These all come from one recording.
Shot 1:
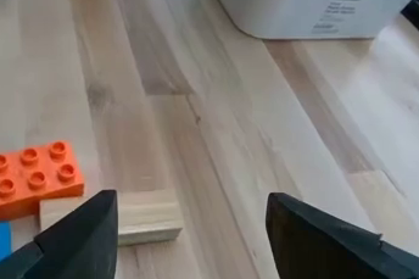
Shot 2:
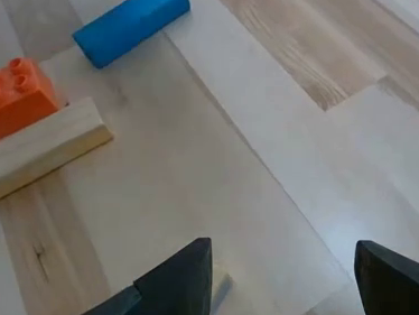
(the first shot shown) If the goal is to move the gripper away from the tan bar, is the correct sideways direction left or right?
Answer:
Right.
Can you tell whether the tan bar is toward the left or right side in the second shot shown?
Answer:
Left.
